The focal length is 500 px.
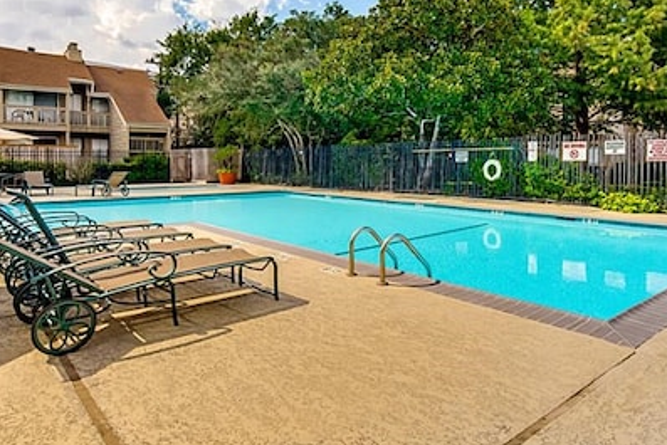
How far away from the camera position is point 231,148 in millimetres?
25207

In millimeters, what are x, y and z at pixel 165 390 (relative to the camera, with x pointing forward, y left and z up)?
(2979, 908, -907)

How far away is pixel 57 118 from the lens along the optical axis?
90.2 ft

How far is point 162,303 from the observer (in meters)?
4.62

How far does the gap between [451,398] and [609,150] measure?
37.4 feet

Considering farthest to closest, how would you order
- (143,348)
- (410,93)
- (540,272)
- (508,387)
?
(410,93) > (540,272) > (143,348) > (508,387)

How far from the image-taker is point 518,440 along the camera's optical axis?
234 cm

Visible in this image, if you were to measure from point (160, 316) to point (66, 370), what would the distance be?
1058mm

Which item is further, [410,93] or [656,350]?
[410,93]

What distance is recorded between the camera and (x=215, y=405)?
9.12 ft

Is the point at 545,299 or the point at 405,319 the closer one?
the point at 405,319

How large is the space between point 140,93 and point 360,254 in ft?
89.7

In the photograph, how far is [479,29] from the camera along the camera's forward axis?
14.7 m

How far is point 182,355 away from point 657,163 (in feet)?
38.6

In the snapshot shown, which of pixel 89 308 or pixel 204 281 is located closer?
pixel 89 308

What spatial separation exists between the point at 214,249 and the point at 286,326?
142 cm

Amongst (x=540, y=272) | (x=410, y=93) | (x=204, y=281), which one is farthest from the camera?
(x=410, y=93)

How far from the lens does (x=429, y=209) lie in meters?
14.3

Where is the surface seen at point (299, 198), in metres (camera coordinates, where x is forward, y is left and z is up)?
(18.76, 1.17, 0.93)

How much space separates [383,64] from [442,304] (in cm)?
1161

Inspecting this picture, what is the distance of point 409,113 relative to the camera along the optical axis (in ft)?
55.3

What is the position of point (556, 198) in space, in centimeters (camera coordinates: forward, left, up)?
(1320, -608, 65)

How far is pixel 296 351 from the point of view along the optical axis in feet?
11.5
